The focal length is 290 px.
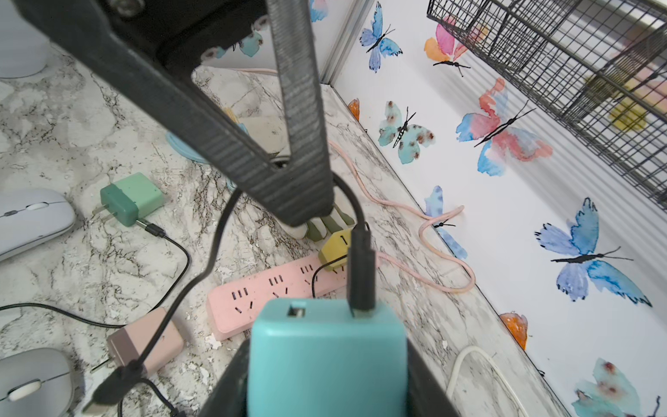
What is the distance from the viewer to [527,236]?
491mm

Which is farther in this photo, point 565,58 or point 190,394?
point 565,58

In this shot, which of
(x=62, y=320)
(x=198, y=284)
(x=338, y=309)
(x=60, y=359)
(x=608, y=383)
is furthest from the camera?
(x=608, y=383)

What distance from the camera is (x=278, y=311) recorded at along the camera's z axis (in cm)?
8.3

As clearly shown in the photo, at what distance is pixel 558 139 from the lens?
1.462ft

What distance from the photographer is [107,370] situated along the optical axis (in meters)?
0.236

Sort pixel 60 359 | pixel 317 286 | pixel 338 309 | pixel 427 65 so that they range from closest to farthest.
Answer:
pixel 338 309, pixel 60 359, pixel 317 286, pixel 427 65

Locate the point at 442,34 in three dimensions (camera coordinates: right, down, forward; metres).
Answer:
(0.207, -0.311, 0.550)

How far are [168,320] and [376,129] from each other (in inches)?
22.64

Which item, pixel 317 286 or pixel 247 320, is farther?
pixel 317 286

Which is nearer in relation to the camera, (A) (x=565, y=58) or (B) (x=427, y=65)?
(A) (x=565, y=58)

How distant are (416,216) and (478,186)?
0.384ft

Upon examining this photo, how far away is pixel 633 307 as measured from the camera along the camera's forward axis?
0.413 metres

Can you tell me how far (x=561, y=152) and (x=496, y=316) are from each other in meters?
0.262

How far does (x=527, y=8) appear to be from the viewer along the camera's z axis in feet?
1.406

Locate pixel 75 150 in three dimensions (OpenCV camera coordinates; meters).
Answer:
(-0.310, -0.065, 0.327)

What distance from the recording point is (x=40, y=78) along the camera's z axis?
0.360 meters

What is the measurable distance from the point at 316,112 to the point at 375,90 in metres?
0.667

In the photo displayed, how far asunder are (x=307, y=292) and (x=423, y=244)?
272mm

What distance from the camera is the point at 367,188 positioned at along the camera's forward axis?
21.61 inches

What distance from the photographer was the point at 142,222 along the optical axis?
1.006 ft

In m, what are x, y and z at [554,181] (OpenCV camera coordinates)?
(0.334, -0.040, 0.456)

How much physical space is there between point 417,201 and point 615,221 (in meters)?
0.298
